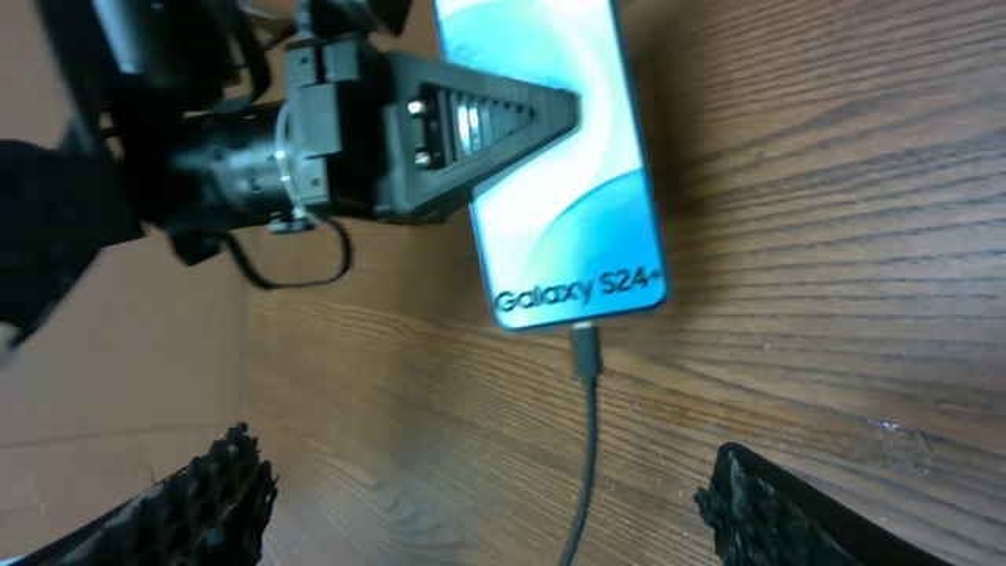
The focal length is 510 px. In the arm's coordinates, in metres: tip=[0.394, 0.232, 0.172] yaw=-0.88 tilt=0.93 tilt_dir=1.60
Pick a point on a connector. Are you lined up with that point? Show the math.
Connector: pixel (585, 349)
Where the gripper would land if it went straight down: (807, 387)
Gap right in the image ≈ -0.063 m
Gap up in the image ≈ 0.016 m
Image right, in the arm's axes = (cos(yaw), sin(yaw)) = (cos(-0.88), sin(-0.88)) = (0.637, -0.771)
Image up, in the arm's axes = (-sin(yaw), cos(yaw)) = (0.771, 0.637)
Move = gap right × image right + gap up × image up = -0.063 × (0.637, -0.771) + 0.016 × (0.771, 0.637) = (-0.028, 0.059) m
New position = tip + move = (0.394, 0.232) + (-0.028, 0.059) = (0.366, 0.291) m
Length of the move = √((-0.028)² + 0.059²) = 0.065 m
Lined up (within 0.02 m)? 0.065 ≥ 0.02, so no
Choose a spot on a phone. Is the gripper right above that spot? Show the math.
Phone: pixel (566, 189)
Where the gripper would land if it went straight down: (807, 387)
Gap right in the image ≈ -0.059 m
Gap up in the image ≈ 0.081 m
Image right, in the arm's axes = (cos(yaw), sin(yaw)) = (cos(-0.88), sin(-0.88)) = (0.637, -0.771)
Image up, in the arm's axes = (-sin(yaw), cos(yaw)) = (0.771, 0.637)
Move = gap right × image right + gap up × image up = -0.059 × (0.637, -0.771) + 0.081 × (0.771, 0.637) = (0.025, 0.097) m
New position = tip + move = (0.394, 0.232) + (0.025, 0.097) = (0.419, 0.329) m
Length of the move = √(0.025² + 0.097²) = 0.100 m
Lined up (within 0.02 m)? 0.100 ≥ 0.02, so no
